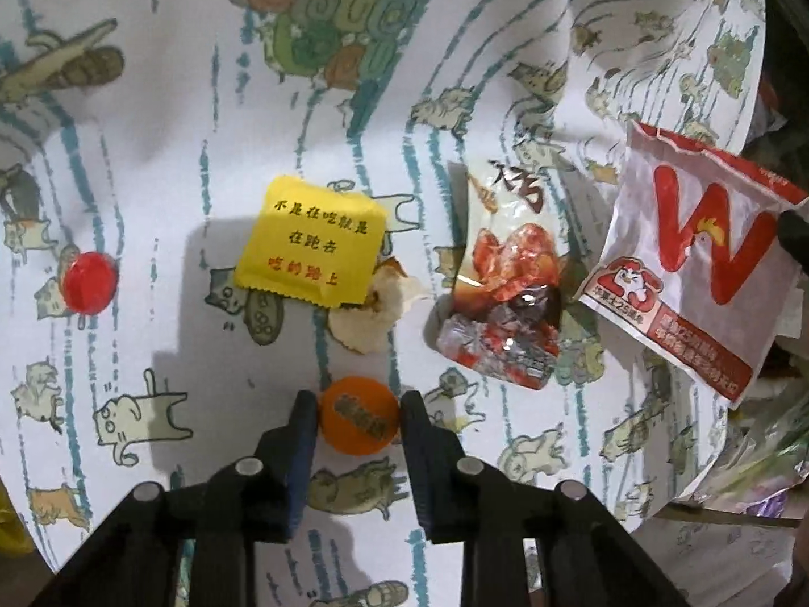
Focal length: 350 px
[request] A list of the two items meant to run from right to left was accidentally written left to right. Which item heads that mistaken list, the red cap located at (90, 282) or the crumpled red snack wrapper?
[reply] The red cap.
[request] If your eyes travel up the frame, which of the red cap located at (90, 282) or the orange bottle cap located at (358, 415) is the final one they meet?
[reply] The red cap.
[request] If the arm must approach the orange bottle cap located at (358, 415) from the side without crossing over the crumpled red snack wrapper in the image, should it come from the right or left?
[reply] Left.
